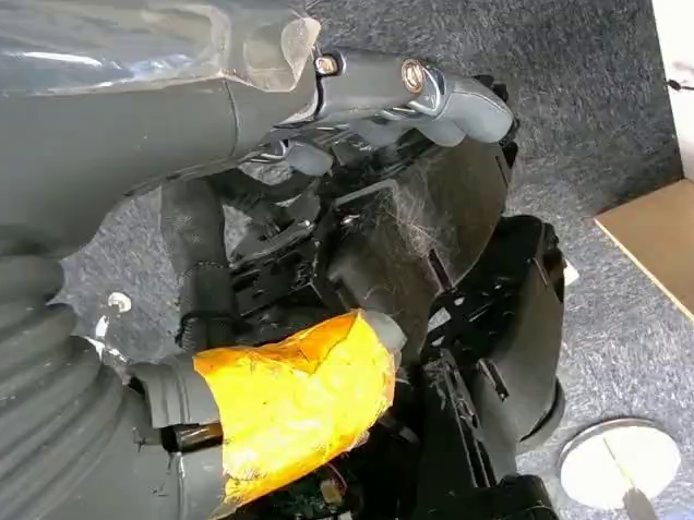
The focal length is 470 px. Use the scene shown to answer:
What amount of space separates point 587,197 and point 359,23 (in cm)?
55.1

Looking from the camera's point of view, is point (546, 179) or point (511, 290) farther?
point (546, 179)

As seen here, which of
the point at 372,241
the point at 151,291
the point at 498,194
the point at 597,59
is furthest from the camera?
the point at 151,291

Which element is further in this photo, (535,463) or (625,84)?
(535,463)

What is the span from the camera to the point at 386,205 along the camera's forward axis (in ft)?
0.988

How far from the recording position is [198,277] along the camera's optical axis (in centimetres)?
18.8

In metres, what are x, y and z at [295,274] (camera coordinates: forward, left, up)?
(0.232, 0.025, -0.007)

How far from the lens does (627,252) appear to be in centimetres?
77.8

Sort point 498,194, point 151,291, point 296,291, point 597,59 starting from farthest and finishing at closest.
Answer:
point 151,291 > point 597,59 > point 498,194 > point 296,291

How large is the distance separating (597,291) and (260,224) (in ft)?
3.116

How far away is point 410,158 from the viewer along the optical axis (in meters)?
0.319

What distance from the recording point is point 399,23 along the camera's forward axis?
0.788 metres

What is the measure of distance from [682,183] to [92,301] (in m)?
1.276

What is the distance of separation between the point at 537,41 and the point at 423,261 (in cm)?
65.5

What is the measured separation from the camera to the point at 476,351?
15.22 inches

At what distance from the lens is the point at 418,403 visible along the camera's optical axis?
173 millimetres

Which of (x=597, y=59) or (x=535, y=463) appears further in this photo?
(x=535, y=463)

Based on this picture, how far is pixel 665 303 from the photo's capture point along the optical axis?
3.349 ft

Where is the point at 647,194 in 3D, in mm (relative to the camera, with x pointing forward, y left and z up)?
(880, -603, 132)

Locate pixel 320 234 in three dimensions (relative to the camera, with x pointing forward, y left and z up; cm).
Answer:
(26.4, 1.4, 1.4)

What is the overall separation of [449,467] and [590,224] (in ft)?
3.055

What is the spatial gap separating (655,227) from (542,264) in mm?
480

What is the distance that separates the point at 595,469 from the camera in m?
1.240
